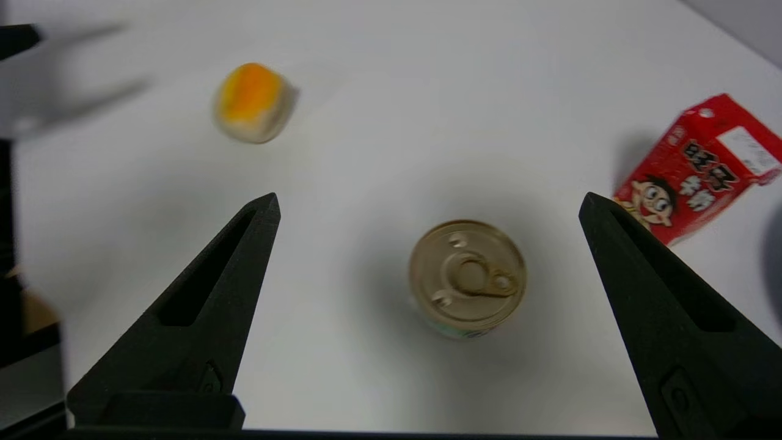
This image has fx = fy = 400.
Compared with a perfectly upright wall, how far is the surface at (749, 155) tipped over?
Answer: ~84 deg
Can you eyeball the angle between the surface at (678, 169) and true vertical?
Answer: ~1 deg
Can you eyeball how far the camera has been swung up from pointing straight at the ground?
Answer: ~29 deg
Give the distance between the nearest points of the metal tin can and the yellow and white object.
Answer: ~0.152 meters
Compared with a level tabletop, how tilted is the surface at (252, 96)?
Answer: ~10 deg
